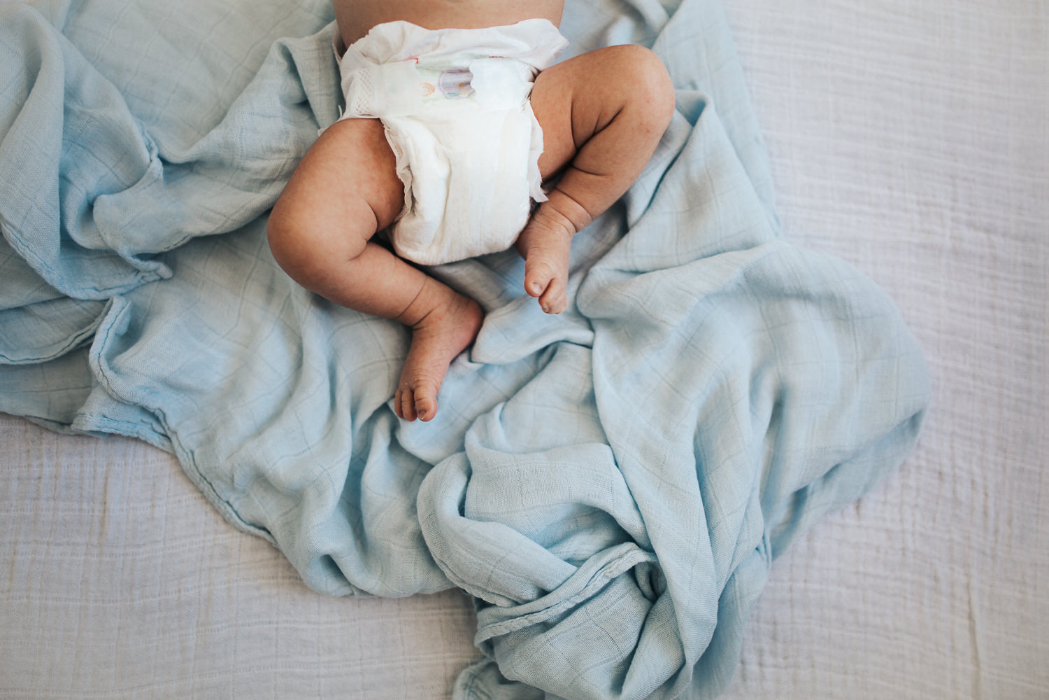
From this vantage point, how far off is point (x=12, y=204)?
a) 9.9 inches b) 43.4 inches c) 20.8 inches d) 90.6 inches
c) 20.8 inches

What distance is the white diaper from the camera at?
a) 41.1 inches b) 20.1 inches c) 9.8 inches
b) 20.1 inches

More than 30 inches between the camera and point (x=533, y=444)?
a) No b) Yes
a) No

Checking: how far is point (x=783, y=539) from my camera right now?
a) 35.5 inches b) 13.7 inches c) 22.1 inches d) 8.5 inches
c) 22.1 inches

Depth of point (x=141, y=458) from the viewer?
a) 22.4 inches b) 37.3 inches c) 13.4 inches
a) 22.4 inches

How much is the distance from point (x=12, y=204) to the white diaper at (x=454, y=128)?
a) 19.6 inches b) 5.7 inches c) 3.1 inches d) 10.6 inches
d) 10.6 inches

